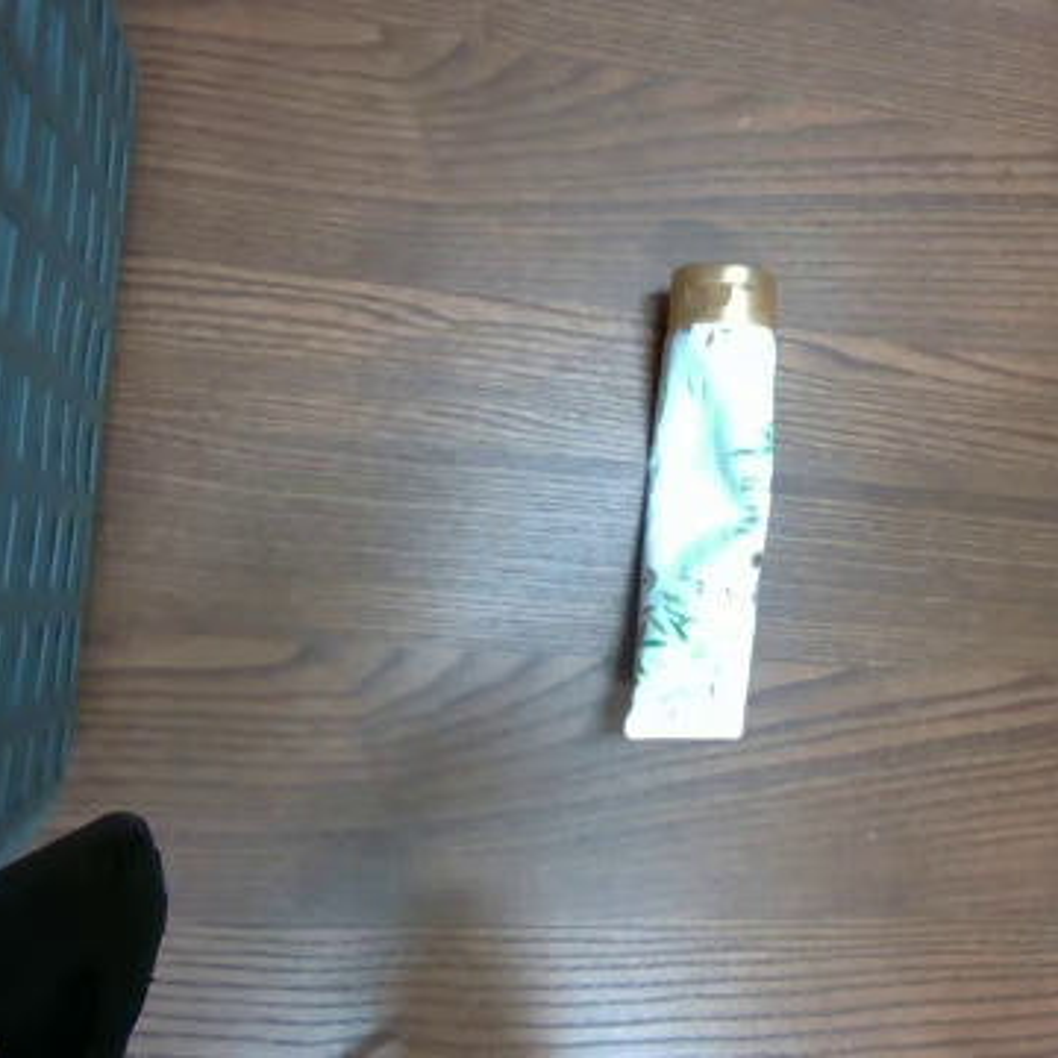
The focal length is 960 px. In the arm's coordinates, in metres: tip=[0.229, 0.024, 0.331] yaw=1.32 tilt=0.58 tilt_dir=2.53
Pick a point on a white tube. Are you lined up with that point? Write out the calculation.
White tube: pixel (712, 445)
Spot straight below the gripper: (470, 668)
Offset right in the picture ≈ 0.099 m
Offset up in the picture ≈ 0.100 m
Picture right, in the arm's axes = (cos(yaw), sin(yaw)) = (cos(1.32), sin(1.32)) = (0.248, 0.969)
Picture up, in the arm's axes = (-sin(yaw), cos(yaw)) = (-0.969, 0.248)
Move = offset right * picture right + offset up * picture up = 0.099 * (0.248, 0.969) + 0.100 * (-0.969, 0.248) = (-0.072, 0.121) m
Goal = tip + move = (0.229, 0.024) + (-0.072, 0.121) = (0.157, 0.145) m
Distance to move = sqrt((-0.072)^2 + 0.121^2) = 0.141 m
Lined up (within 0.02 m)? 0.141 >= 0.02, so no
